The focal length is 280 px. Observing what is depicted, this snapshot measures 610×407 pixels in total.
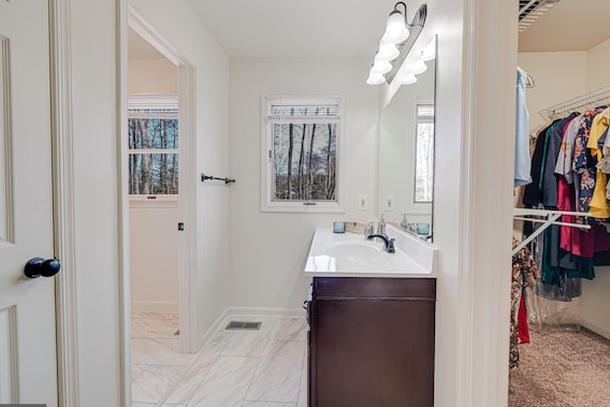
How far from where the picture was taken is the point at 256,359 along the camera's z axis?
2048mm

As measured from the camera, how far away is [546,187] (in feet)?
6.09

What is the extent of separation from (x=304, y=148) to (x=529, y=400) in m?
2.38

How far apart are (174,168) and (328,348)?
221 cm

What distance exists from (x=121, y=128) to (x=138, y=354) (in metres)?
1.72

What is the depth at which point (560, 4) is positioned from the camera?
1.71m

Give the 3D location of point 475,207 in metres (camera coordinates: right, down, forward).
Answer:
(0.57, 0.01, 0.91)

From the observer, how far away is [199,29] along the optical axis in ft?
6.74

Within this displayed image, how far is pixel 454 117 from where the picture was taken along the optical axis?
3.37 feet

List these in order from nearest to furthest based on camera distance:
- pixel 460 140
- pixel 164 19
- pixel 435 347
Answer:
pixel 460 140, pixel 435 347, pixel 164 19

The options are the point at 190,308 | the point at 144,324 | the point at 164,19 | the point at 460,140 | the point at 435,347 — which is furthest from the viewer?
the point at 144,324

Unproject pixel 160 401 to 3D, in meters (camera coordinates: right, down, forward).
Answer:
(-0.83, 1.14, 1.67)

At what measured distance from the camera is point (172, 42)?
169cm

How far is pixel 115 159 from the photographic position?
48.5 inches

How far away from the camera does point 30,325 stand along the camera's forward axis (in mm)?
872

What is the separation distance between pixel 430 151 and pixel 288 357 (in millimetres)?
1716

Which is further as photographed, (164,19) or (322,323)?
(164,19)

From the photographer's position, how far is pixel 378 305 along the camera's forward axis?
123cm

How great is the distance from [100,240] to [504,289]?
4.93ft

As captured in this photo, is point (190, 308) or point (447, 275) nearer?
point (447, 275)

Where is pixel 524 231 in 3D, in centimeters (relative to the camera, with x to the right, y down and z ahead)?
(181, 23, 222)

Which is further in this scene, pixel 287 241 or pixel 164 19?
pixel 287 241

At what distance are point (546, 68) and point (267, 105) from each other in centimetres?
242
